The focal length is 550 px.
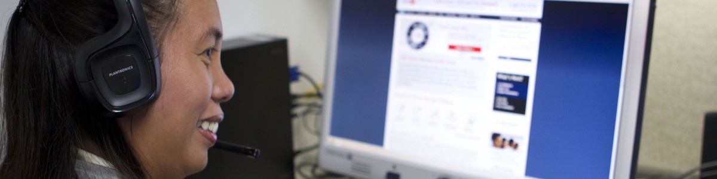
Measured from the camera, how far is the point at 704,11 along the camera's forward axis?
870 millimetres

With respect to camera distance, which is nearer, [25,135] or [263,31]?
[25,135]

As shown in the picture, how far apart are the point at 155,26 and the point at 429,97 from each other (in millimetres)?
383

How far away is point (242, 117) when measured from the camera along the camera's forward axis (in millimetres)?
842

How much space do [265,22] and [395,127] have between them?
36cm

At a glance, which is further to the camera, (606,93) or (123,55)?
(606,93)

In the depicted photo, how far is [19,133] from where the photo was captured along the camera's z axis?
0.50 metres

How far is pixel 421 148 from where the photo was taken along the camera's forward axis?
761 millimetres

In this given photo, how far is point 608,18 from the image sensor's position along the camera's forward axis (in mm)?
629

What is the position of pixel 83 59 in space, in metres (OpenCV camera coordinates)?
(-0.22, -0.02, 0.44)

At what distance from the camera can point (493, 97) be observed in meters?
0.70

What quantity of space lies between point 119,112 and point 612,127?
20.6 inches

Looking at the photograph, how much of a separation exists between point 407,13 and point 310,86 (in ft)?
1.32

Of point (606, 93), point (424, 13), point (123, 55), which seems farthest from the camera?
point (424, 13)

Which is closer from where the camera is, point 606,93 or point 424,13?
point 606,93

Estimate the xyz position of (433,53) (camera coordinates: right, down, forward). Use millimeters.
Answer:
(102, -48, 746)

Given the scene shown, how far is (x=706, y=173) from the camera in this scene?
0.75m

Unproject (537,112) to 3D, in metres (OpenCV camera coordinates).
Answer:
(0.22, 0.03, 0.68)

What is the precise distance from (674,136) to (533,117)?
0.43 m

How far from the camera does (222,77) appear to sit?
603 mm

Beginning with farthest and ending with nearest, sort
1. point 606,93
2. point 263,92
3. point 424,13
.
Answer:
point 263,92, point 424,13, point 606,93

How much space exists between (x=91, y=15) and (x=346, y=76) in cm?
41

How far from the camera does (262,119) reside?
2.90 feet
